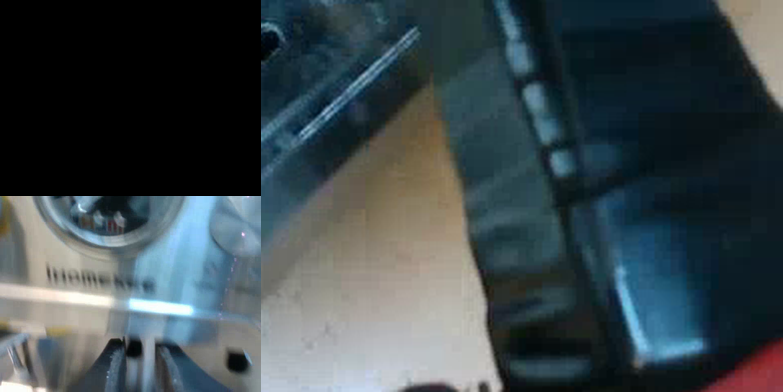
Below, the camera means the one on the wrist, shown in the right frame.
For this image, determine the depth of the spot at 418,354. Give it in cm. approx. 29.3 centimeters
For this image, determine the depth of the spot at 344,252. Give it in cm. approx. 29.0 centimeters
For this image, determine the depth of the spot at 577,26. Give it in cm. approx. 10.1 centimeters
